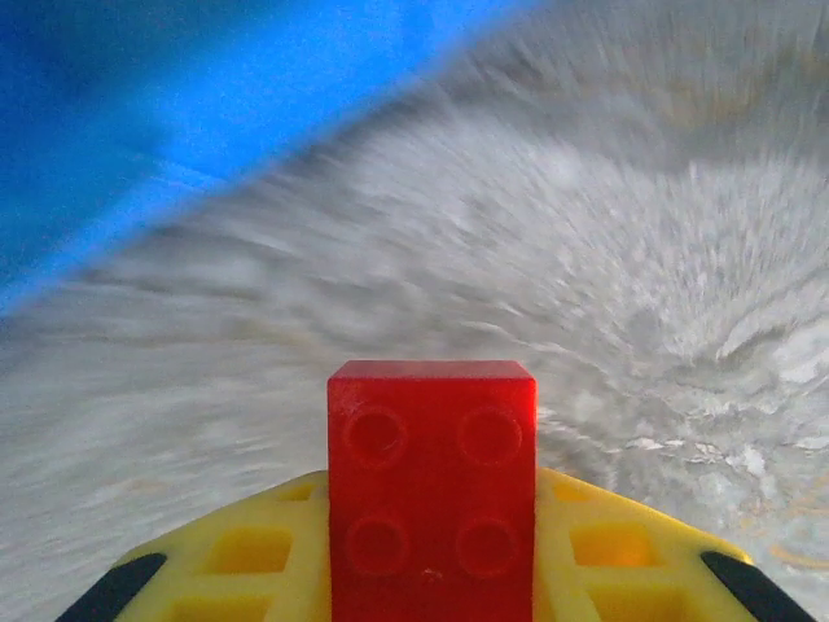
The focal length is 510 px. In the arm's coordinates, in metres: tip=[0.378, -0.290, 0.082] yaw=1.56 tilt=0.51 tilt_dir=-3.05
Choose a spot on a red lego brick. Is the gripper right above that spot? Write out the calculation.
Red lego brick: pixel (433, 439)
Going straight down, the gripper lands at: (427, 503)
Error right in the image ≈ 0.002 m
Error up in the image ≈ 0.015 m
Image right, in the arm's axes = (cos(yaw), sin(yaw)) = (cos(1.56), sin(1.56)) = (0.011, 1.000)
Image up, in the arm's axes = (-sin(yaw), cos(yaw)) = (-1.000, 0.011)
Move = error right × image right + error up × image up = 0.002 × (0.011, 1.000) + 0.015 × (-1.000, 0.011) = (-0.015, 0.002) m
Goal = tip + move = (0.378, -0.290) + (-0.015, 0.002) = (0.363, -0.288) m
Distance to move = √((-0.015)² + 0.002²) = 0.015 m
Lined up (within 0.02 m)? 0.015 < 0.02, so yes
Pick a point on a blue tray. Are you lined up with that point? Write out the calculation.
Blue tray: pixel (139, 104)
Going straight down, the gripper lands at: (427, 503)
Error right in the image ≈ -0.095 m
Error up in the image ≈ 0.106 m
Image right, in the arm's axes = (cos(yaw), sin(yaw)) = (cos(1.56), sin(1.56)) = (0.011, 1.000)
Image up, in the arm's axes = (-sin(yaw), cos(yaw)) = (-1.000, 0.011)
Move = error right × image right + error up × image up = -0.095 × (0.011, 1.000) + 0.106 × (-1.000, 0.011) = (-0.107, -0.094) m
Goal = tip + move = (0.378, -0.290) + (-0.107, -0.094) = (0.271, -0.384) m
Distance to move = √((-0.107)² + (-0.094)²) = 0.142 m
Lined up (within 0.02 m)? 0.142 ≥ 0.02, so no
